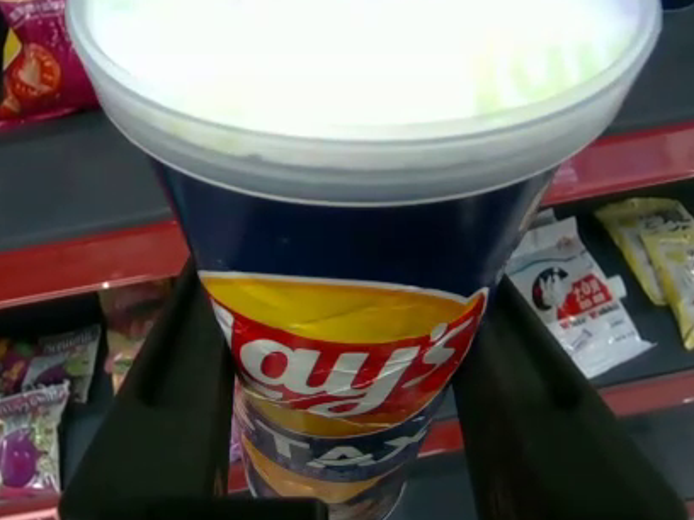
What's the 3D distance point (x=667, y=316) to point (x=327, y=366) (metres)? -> about 0.844 m
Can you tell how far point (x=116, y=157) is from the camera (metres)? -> about 0.437 m
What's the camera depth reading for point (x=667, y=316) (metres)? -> about 0.799 m
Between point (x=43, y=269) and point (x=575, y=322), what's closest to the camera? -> point (x=43, y=269)
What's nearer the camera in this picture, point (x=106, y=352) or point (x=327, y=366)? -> point (x=327, y=366)
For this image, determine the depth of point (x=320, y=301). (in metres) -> about 0.071 m
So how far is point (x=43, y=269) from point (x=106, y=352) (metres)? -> about 0.469 m
